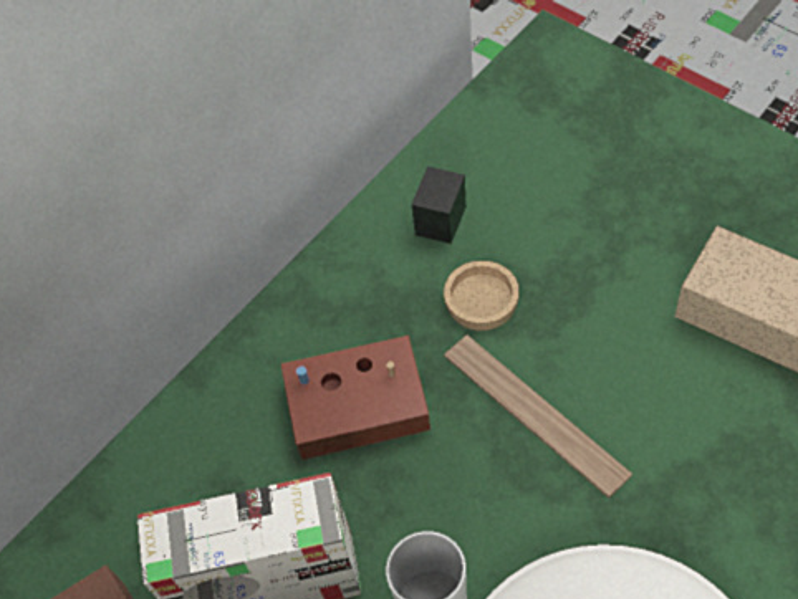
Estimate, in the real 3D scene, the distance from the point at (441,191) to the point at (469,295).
8.8 cm

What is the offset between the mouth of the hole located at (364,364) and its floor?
1.5 cm

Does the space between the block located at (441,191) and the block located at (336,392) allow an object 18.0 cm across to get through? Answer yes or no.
no

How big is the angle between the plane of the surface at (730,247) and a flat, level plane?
0°

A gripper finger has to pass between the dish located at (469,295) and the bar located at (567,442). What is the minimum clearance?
0.8 cm

